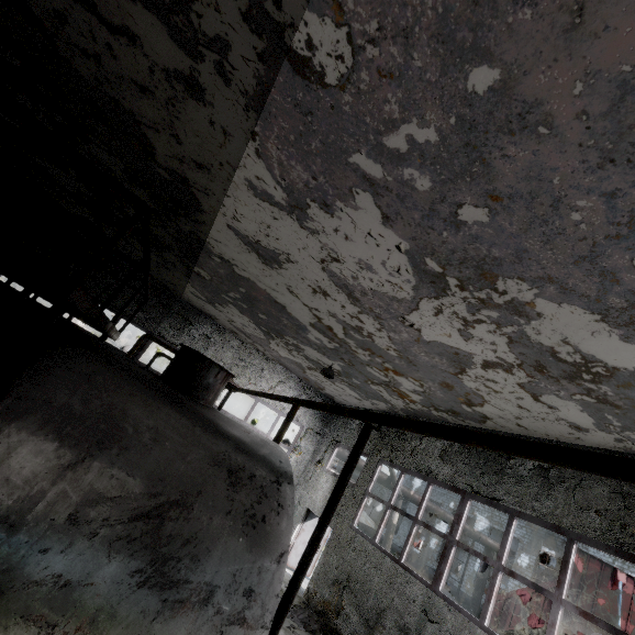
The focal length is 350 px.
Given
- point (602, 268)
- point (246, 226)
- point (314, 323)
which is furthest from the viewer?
point (314, 323)

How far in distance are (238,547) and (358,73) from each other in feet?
14.1

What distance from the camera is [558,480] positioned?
754 cm

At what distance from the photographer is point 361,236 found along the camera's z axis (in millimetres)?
5342

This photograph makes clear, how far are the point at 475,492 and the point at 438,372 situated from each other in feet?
11.7

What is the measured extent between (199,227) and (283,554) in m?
6.93

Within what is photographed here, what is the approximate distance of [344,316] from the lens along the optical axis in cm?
823

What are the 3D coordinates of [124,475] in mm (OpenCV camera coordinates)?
(-1448, 1188, 2684)

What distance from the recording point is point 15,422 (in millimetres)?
2477

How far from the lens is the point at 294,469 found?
1650cm

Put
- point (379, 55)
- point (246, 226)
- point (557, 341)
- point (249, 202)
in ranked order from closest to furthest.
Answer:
point (379, 55), point (557, 341), point (249, 202), point (246, 226)

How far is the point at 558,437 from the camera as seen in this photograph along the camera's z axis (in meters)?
7.89

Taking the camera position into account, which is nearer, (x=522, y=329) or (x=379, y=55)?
(x=379, y=55)

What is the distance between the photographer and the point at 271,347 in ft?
48.1

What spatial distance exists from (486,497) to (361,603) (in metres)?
4.74

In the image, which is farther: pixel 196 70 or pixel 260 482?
pixel 196 70

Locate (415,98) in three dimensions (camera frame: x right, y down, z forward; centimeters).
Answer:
(91, -201, 322)

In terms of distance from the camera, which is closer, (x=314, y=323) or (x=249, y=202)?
(x=249, y=202)

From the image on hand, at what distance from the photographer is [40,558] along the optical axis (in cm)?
221

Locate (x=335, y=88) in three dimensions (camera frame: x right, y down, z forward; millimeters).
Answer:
(187, -2293, 3551)

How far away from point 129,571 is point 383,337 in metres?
6.47

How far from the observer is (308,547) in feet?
11.9

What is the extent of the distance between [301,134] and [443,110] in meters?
1.75
